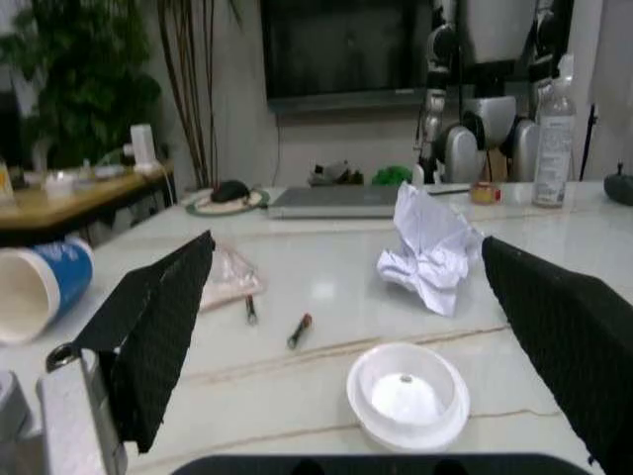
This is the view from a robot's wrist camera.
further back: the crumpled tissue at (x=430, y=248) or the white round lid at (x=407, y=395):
the crumpled tissue
